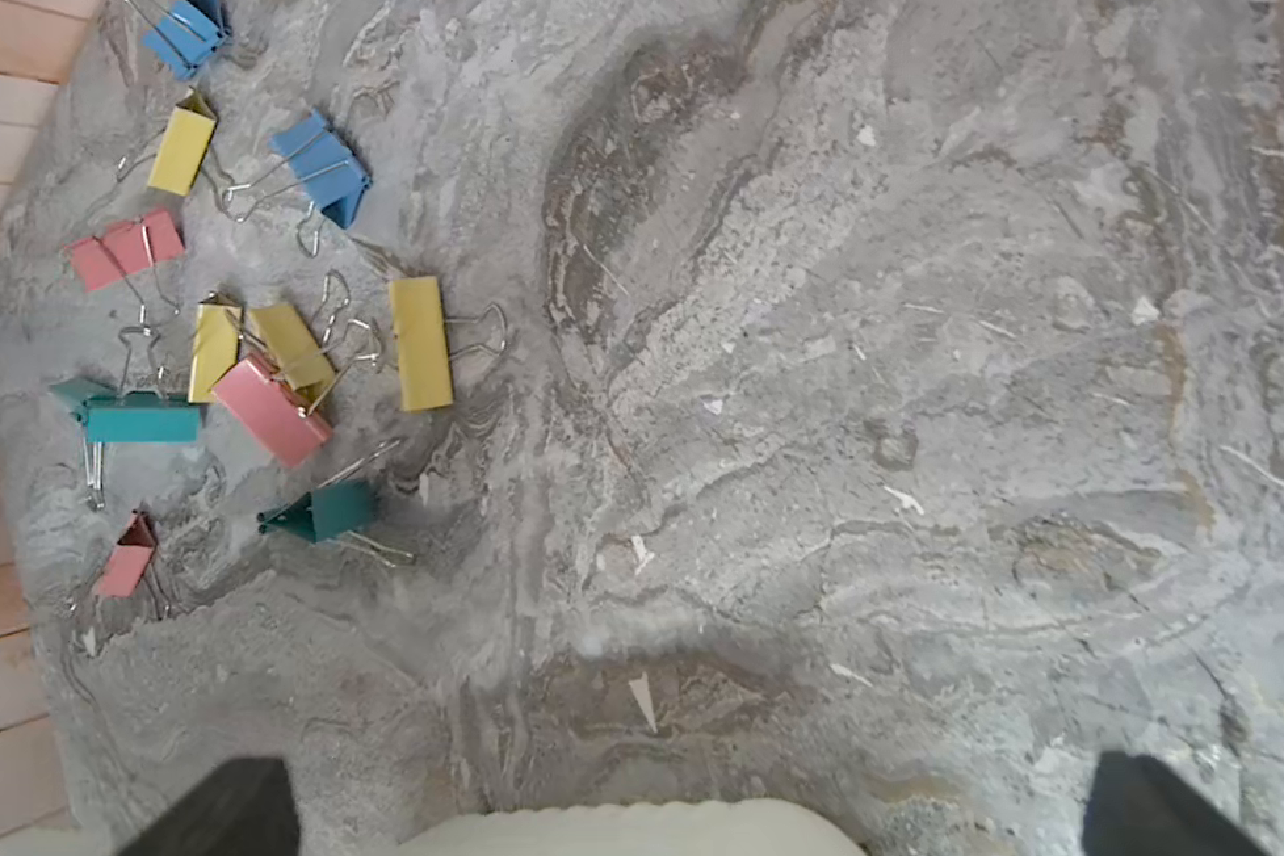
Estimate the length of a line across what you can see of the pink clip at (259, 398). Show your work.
Physical size: about 5.2 cm
Endpoints: (230, 369), (313, 452)
Size in pixels = sqrt((313 - 230)^2 + (452 - 369)^2) = 117 px
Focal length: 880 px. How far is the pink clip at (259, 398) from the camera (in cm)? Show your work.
Distance from the camera = focal length * physical size / size in pixels = 880 * 5.2 / 117 = 39.1 cm
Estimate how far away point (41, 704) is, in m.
0.711
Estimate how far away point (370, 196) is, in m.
0.404
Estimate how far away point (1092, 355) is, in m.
0.226
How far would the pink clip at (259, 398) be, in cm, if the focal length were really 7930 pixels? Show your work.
Distance from the camera = focal length * physical size / size in pixels = 7930 * 5.2 / 117 = 352.4 cm
